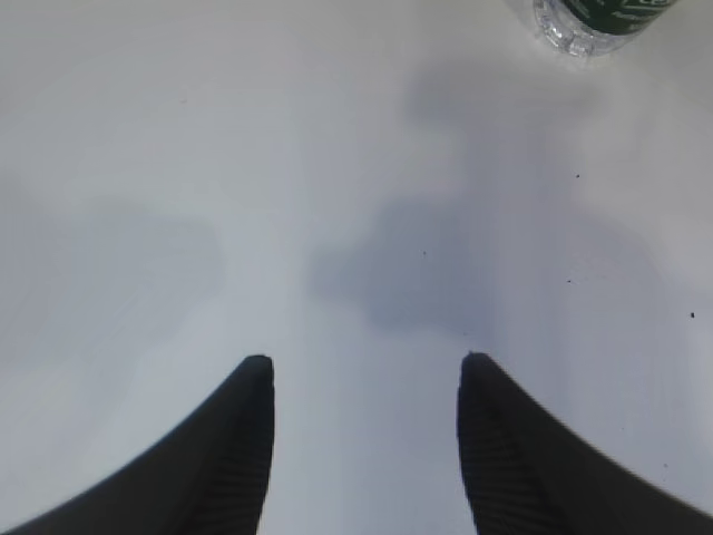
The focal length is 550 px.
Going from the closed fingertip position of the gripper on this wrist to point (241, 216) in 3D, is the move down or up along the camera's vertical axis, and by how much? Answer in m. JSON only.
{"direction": "up", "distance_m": 0.047}

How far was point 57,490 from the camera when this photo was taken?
236 millimetres

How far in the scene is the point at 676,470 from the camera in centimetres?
27.8

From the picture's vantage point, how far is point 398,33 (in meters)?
0.290

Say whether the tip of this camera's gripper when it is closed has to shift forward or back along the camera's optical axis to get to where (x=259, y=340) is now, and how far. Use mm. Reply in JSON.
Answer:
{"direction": "forward", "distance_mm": 137}

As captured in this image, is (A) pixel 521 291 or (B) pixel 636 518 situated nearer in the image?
(B) pixel 636 518

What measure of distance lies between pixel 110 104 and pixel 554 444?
253mm

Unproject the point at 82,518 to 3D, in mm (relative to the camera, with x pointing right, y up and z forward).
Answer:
(-32, -31, 64)

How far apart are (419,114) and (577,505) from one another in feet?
0.789

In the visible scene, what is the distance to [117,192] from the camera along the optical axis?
258 mm

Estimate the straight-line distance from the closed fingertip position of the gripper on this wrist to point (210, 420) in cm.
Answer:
4.1

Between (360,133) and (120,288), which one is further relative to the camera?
(360,133)

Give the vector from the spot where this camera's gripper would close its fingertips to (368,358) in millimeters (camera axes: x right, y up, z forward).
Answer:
(3, -21, 143)

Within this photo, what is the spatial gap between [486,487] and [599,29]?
0.249 meters

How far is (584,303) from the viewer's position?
283 mm

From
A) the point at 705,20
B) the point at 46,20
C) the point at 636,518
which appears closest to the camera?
the point at 636,518

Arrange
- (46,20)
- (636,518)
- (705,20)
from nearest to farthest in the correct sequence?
(636,518), (46,20), (705,20)

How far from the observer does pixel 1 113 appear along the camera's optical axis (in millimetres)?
255

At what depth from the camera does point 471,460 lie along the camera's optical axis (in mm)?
109

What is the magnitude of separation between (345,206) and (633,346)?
164 mm

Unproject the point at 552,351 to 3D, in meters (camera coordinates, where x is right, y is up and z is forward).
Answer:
(0.098, -0.051, 0.277)

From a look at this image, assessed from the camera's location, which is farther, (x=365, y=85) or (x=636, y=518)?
(x=365, y=85)

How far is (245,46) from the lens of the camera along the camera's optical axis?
277 mm

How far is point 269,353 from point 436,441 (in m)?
0.090

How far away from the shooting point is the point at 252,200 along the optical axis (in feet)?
0.874

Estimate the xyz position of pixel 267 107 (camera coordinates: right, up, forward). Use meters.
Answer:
(-0.044, 0.071, 0.274)

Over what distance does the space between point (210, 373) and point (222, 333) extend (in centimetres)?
1.9
